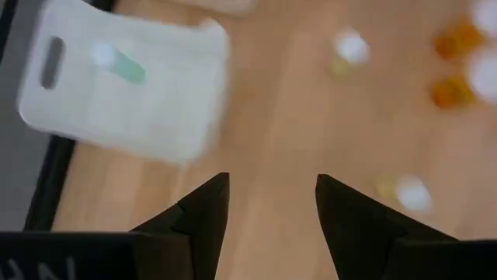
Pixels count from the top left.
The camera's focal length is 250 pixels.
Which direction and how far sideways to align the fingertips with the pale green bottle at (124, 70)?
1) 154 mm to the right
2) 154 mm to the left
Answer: 2)
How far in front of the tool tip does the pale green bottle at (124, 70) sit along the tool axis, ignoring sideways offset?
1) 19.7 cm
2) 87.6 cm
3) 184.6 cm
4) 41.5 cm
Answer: 1)
